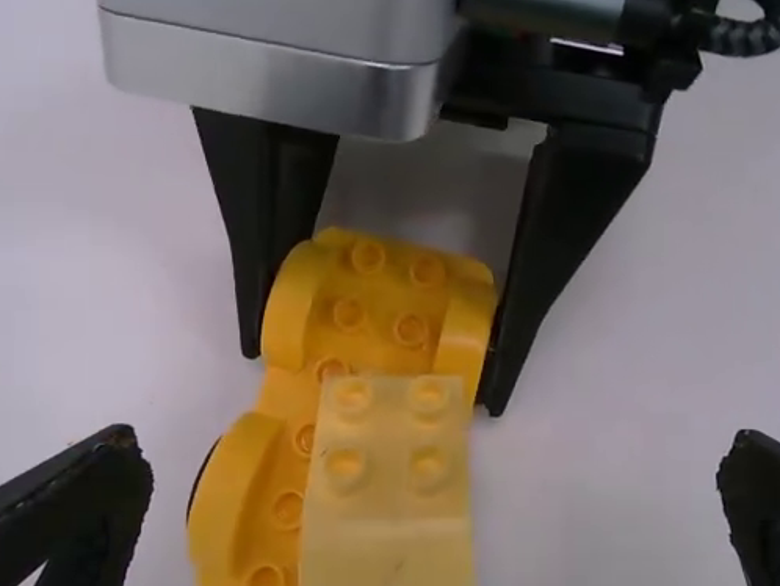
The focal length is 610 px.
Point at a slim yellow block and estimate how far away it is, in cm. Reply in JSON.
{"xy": [386, 547], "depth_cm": 11.9}
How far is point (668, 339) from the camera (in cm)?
17.4
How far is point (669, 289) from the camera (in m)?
0.180
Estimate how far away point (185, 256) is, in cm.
18.8
